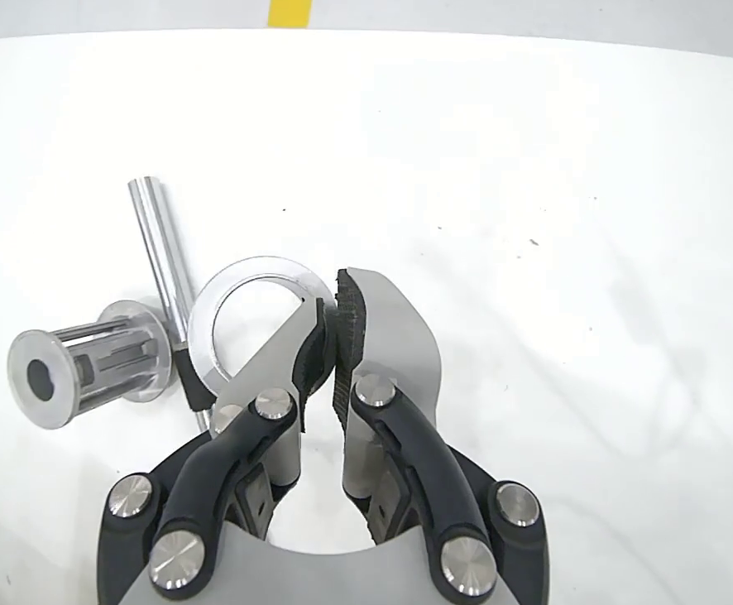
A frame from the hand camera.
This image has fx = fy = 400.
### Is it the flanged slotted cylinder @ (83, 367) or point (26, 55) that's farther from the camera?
I'd go with point (26, 55).

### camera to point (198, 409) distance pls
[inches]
About 7.5 in from the camera.

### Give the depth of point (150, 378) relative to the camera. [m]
It's 0.191 m away.

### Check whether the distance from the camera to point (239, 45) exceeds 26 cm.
No

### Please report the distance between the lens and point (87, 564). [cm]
25.3 cm or so.

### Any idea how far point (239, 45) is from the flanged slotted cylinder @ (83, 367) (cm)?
roughly 16.3 cm

